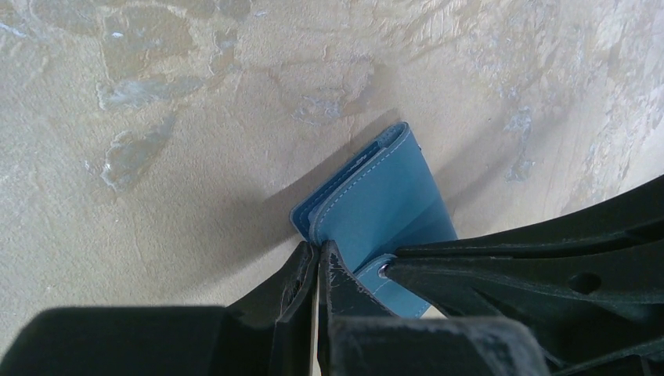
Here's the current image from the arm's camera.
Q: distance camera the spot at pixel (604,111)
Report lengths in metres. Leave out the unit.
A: 0.299
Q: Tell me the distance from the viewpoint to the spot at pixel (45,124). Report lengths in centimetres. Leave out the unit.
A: 10.3
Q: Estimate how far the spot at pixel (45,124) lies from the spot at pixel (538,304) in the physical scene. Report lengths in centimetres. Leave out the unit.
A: 18.4
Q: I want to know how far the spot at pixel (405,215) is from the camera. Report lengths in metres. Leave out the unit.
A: 0.176
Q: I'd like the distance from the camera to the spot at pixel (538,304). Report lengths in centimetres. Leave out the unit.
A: 13.2
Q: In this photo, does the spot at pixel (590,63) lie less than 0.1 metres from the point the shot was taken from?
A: No.
